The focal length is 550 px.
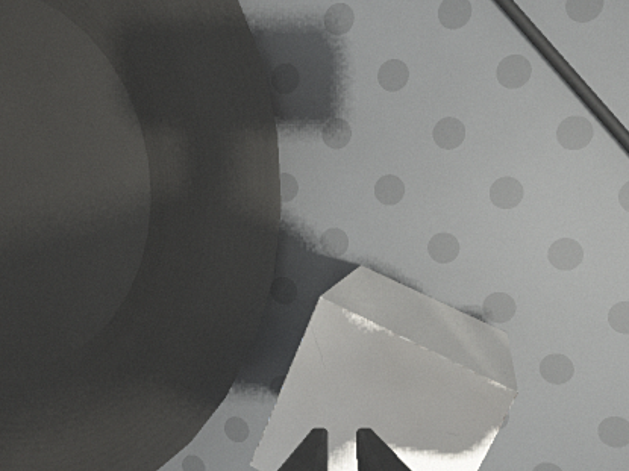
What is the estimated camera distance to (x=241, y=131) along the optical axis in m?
0.171

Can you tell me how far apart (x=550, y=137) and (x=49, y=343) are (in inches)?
7.68

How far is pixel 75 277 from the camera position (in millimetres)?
208

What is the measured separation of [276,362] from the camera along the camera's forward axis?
0.193m

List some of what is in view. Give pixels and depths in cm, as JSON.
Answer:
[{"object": "plate", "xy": [41, 187], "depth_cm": 20.8}, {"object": "block", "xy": [393, 388], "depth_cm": 13.0}]

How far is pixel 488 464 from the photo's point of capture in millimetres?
175

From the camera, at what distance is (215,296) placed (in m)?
0.181

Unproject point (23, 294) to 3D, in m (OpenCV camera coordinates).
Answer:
(-0.114, 0.023, 0.216)

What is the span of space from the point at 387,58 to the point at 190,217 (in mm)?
82

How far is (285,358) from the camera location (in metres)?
0.192

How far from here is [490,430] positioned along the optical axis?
0.407ft

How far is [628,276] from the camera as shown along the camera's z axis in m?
0.158

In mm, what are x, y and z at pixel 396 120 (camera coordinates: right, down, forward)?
(26, -36, 173)

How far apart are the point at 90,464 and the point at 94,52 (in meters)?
0.150
